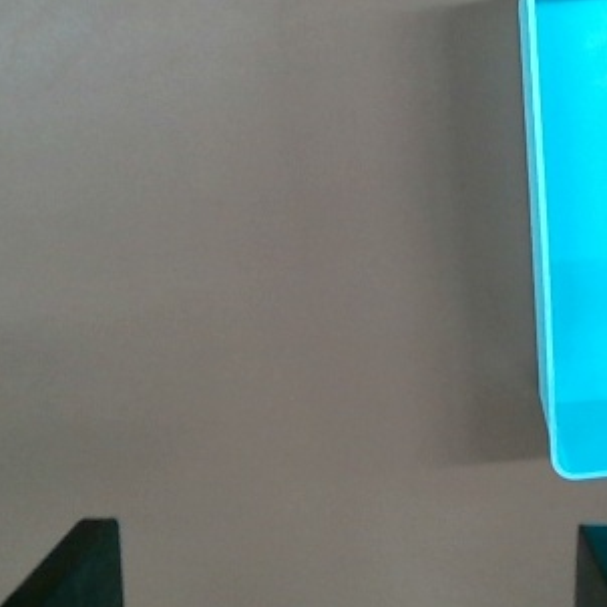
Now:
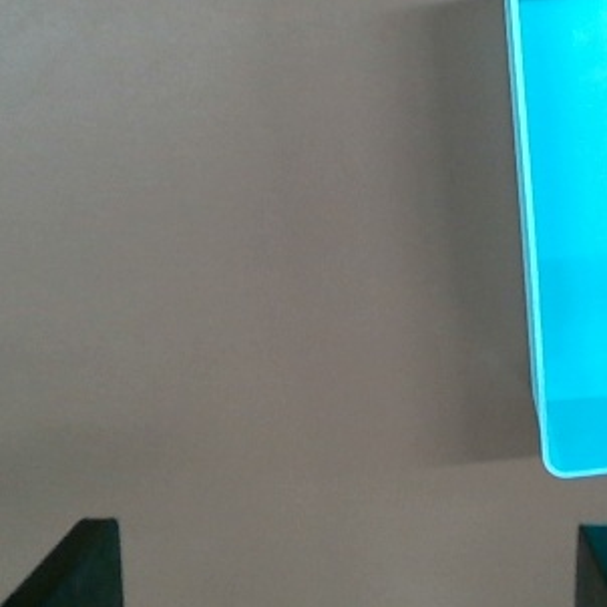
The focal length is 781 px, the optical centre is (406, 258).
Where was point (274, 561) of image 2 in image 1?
[279, 559]
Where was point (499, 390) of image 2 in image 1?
[506, 392]
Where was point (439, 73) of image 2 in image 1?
[452, 75]
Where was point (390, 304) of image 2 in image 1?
[400, 304]
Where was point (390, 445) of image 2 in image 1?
[397, 445]
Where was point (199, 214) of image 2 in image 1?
[211, 211]
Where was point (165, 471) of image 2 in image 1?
[172, 468]
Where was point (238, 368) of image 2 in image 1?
[246, 366]
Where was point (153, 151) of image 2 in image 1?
[166, 148]
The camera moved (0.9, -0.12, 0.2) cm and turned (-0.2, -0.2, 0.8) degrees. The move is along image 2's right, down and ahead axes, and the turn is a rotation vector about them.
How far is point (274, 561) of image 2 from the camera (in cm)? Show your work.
Same point in image 1: (279, 559)
Lens distortion: small
Without the rotation = (279, 559) rotated by (0.2, 0.2, -0.8) degrees = (286, 557)
Shift in x = 286 − 274 = 12 px
Pixels from centre = 286 − 406 = -120 px
Depth = (focal length × move right − pixels from centre × move ahead) ÷ shift = (781 × 0.9 − (-120) × 0.2) ÷ 12 = (702.9 − (-24)) ÷ 12 = 726.9 ÷ 12 = 60.6 cm
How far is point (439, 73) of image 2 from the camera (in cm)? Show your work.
Same point in image 1: (452, 75)
Lens distortion: small
Without the rotation = (452, 75) rotated by (0.2, 0.2, -0.8) degrees = (452, 71)
Shift in x = 452 − 439 = 13 px
Pixels from centre = 452 − 406 = 46 px
Depth = (focal length × move right − pixels from centre × move ahead) ÷ shift = (781 × 0.9 − 46 × 0.2) ÷ 13 = (702.9 − 9.2) ÷ 13 = 693.7 ÷ 13 = 53.4 cm
